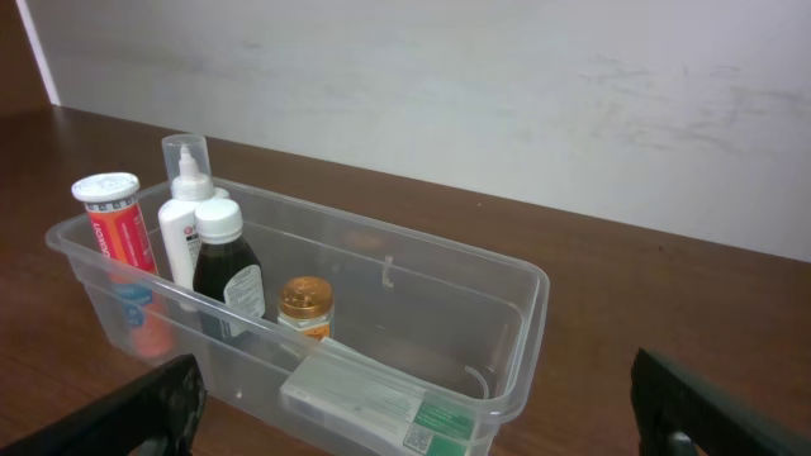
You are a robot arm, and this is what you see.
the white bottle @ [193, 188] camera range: 31.2 centimeters
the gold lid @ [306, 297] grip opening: 4.0 centimeters
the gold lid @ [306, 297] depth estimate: 30.9 centimeters
